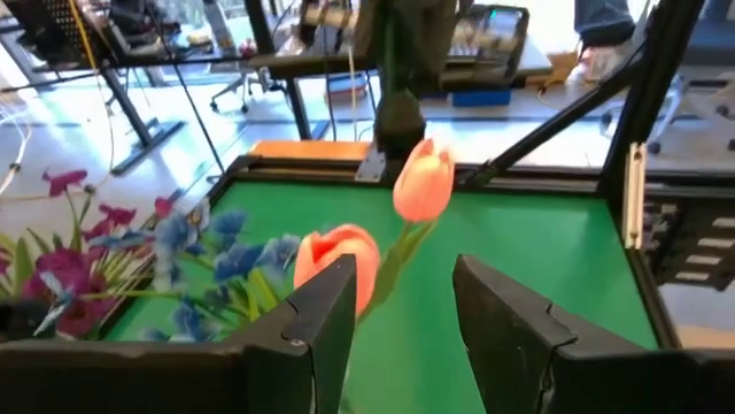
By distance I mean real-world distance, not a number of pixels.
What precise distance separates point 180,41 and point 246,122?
39.84 inches

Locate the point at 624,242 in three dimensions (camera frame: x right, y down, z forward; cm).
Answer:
(37.7, 4.6, 54.9)

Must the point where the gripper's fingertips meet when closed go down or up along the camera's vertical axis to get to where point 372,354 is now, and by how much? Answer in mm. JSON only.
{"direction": "down", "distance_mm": 160}

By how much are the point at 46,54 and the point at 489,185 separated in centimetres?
257.0

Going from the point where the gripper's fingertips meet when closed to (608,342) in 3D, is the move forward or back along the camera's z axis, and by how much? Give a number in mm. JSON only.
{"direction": "back", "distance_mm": 50}

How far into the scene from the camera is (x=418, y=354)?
1.496 ft

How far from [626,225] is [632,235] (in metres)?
0.016

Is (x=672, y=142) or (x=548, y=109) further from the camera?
(x=548, y=109)

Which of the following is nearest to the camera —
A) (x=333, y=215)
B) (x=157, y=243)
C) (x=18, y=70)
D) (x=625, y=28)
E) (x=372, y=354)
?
(x=157, y=243)

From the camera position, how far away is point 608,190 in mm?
612

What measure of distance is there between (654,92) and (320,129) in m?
2.380

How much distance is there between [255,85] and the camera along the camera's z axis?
3.540 meters

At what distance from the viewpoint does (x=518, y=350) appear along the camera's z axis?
0.225ft

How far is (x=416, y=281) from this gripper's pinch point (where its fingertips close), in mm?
444

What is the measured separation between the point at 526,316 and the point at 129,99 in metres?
3.346

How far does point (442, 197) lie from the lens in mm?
205

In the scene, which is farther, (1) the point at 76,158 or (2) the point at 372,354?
(1) the point at 76,158

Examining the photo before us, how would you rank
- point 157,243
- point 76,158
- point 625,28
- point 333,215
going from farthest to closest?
point 76,158 > point 625,28 > point 333,215 > point 157,243

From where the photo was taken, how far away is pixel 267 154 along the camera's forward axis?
0.880 m

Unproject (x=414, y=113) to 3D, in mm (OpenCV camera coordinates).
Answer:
(69, -158, 601)

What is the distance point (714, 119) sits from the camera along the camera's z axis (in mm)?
2221

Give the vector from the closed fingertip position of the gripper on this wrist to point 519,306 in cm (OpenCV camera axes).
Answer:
(1.9, 0.0, -3.6)

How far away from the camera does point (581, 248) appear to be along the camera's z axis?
55.2 cm

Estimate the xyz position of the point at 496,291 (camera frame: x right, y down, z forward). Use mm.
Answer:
(27, 17, 80)

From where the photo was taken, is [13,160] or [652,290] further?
[13,160]

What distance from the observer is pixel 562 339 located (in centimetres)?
6.0

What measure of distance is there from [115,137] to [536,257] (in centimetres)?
360.5
